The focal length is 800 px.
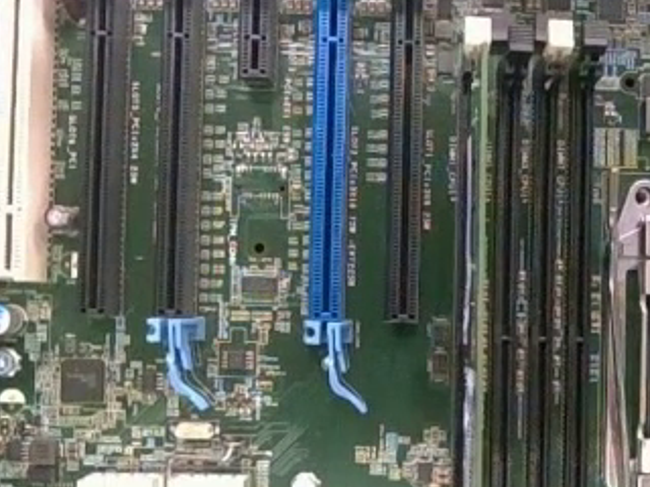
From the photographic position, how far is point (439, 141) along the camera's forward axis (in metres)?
0.23

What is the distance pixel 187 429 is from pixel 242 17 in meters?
0.11

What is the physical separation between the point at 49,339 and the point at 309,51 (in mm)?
108

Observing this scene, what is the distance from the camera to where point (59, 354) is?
23.1 centimetres

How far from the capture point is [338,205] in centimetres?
22.0

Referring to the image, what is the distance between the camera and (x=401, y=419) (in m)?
0.22

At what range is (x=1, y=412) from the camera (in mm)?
231

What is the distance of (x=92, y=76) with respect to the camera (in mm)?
230

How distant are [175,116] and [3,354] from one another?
8.0 cm

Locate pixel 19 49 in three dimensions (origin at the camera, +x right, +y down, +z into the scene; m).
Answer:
(-0.078, -0.050, 0.223)

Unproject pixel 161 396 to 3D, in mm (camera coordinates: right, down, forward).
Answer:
(-44, 43, 227)

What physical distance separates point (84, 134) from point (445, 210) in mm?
102

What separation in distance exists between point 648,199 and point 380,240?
0.08 metres

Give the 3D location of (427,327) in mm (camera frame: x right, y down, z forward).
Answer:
(29, 24, 221)

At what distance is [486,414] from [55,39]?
0.519 ft

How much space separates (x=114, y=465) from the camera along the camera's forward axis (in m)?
0.23

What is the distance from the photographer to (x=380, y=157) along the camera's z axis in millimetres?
227

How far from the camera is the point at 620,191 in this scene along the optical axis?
21.8cm
